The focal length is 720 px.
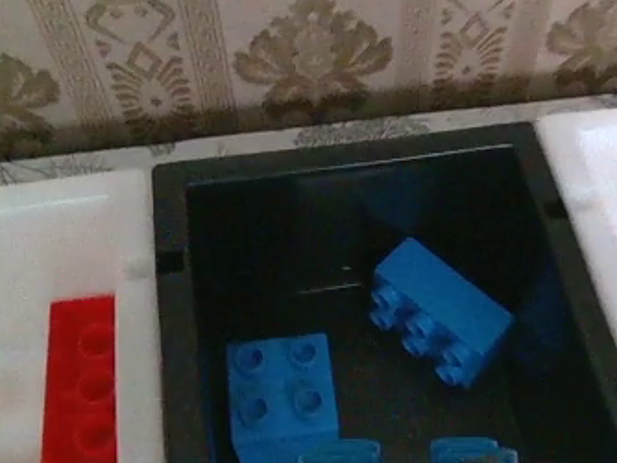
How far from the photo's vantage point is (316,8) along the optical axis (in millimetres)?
295

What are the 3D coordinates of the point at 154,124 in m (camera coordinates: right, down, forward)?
(-0.069, -0.048, 0.339)

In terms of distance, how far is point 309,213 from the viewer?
0.234 m

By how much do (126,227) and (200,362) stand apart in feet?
0.150

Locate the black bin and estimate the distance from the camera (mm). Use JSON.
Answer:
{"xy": [362, 152], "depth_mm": 223}

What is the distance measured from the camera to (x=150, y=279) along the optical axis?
0.200 metres

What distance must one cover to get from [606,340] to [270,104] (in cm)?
20.0

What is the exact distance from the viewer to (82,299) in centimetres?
25.6

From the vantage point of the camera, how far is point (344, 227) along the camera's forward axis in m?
0.244

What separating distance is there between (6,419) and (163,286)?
103 mm

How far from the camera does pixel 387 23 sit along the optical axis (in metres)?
0.305

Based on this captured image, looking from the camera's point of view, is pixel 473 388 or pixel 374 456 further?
pixel 473 388

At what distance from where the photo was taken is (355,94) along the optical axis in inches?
13.30

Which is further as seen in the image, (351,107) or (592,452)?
(351,107)

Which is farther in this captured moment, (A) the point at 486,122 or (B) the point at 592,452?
(A) the point at 486,122

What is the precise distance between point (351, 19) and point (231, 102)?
0.068 meters

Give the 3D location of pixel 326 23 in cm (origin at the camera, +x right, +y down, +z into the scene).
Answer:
(0.8, -8.6, 30.2)

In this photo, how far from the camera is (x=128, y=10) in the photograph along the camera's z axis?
0.937ft
